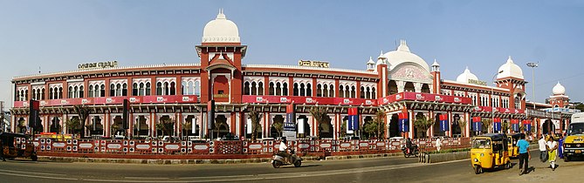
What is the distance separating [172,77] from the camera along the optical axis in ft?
170

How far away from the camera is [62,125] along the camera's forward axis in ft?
178

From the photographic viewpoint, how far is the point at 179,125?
167 feet

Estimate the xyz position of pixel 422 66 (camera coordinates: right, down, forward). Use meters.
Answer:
(16.29, -3.10, 60.19)

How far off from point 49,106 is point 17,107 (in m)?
5.59

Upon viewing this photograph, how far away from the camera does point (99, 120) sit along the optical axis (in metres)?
53.4

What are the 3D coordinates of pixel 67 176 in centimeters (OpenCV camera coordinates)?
(-885, 336, 1908)

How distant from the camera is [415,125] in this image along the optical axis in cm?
5109

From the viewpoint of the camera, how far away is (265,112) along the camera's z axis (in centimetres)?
5172

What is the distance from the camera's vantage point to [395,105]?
174ft

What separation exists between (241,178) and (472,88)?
184 feet

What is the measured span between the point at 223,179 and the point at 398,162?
1315cm

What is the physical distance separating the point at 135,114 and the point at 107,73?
18.9ft

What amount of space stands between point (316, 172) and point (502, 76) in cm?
6120

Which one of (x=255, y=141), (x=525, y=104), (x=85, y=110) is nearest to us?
(x=255, y=141)

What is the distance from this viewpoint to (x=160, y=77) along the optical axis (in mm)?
51969

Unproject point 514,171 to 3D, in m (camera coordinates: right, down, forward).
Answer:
(9.39, 3.37, 20.41)

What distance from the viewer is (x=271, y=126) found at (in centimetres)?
5228

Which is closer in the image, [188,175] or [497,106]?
[188,175]

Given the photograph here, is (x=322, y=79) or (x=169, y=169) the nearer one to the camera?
(x=169, y=169)

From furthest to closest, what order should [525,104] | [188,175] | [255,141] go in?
[525,104] > [255,141] > [188,175]

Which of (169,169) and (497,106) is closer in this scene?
(169,169)

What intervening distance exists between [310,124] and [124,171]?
32.3 metres
